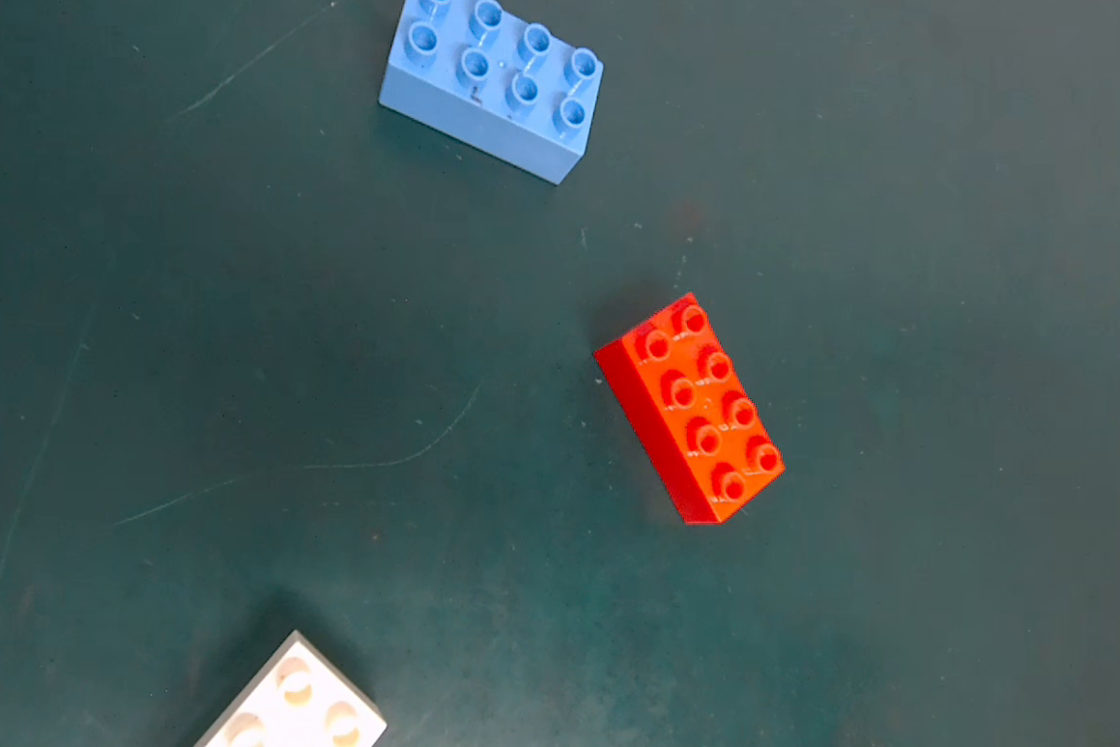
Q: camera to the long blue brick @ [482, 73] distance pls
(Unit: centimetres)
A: 19.1 centimetres
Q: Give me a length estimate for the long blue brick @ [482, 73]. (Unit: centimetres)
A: 6.2 centimetres
